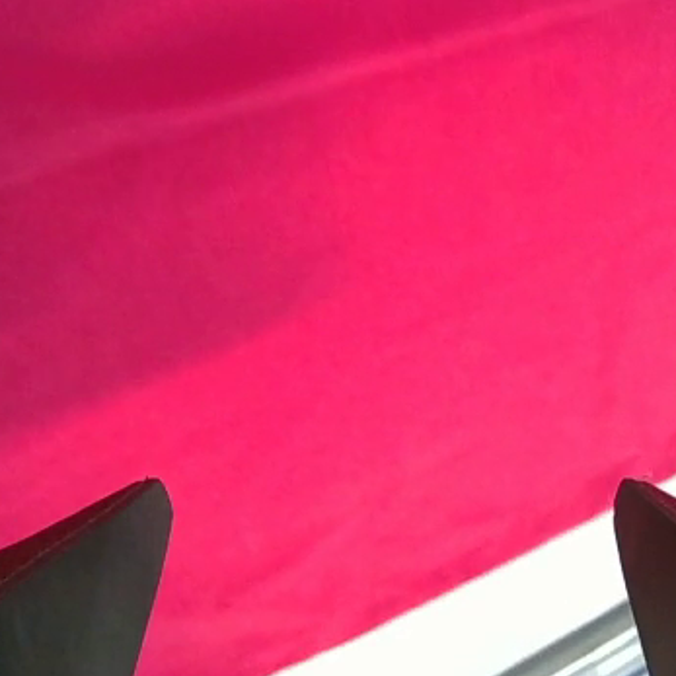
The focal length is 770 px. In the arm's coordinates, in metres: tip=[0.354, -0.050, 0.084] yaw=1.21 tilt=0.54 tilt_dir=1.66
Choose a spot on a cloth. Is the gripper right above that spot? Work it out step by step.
Cloth: pixel (380, 240)
Where the gripper would land: (265, 329)
Error right in the picture ≈ 0.033 m
Error up in the picture ≈ 0.018 m
Picture right, in the arm's axes = (cos(yaw), sin(yaw)) = (cos(1.21), sin(1.21)) = (0.353, 0.936)
Picture up, in the arm's axes = (-sin(yaw), cos(yaw)) = (-0.936, 0.353)
Move = error right × picture right + error up × picture up = 0.033 × (0.353, 0.936) + 0.018 × (-0.936, 0.353) = (-0.005, 0.037) m
New position = tip + move = (0.354, -0.050) + (-0.005, 0.037) = (0.349, -0.013) m
Length of the move = √((-0.005)² + 0.037²) = 0.037 m
Lined up (within 0.02 m)? 0.037 ≥ 0.02, so no
